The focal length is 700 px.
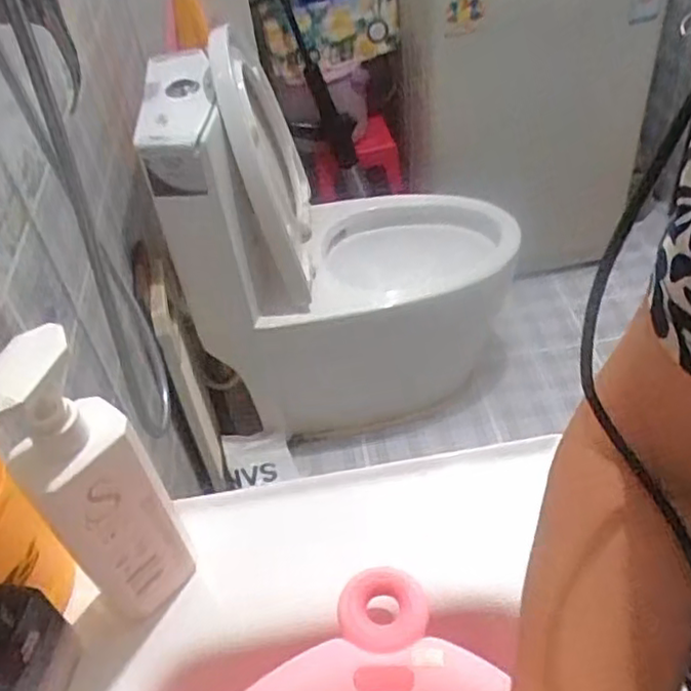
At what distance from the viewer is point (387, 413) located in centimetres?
161.3

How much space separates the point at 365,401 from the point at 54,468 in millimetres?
1186

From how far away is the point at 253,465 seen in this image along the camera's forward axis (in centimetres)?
150.3

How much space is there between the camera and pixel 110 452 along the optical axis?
16.39 inches

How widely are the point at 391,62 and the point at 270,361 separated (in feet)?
2.520

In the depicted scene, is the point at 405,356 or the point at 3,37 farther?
the point at 405,356

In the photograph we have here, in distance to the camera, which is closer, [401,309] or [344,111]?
[401,309]

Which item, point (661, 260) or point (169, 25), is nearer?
point (661, 260)

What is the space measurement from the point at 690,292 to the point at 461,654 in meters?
0.292

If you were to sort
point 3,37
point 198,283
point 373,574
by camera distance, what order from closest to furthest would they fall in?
point 373,574, point 3,37, point 198,283

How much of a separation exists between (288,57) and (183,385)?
814 millimetres

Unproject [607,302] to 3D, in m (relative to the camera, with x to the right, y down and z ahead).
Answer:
(0.706, -0.115, 1.885)

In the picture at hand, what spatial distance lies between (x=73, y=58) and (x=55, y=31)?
3.1 centimetres

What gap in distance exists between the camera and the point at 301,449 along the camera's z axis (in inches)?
62.00

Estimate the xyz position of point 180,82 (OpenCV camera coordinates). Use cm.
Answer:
(-26.7, -42.7, 113.6)

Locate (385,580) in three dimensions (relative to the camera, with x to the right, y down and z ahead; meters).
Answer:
(0.028, 0.164, 0.487)

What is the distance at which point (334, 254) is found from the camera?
146.8 cm

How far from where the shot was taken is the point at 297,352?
138.5 cm

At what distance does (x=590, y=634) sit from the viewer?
0.314 meters

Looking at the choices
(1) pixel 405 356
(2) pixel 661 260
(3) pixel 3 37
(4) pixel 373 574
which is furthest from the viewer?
(1) pixel 405 356

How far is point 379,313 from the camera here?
131.3cm

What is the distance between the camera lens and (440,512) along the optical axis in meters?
0.619

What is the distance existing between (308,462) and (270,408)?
14.8 centimetres
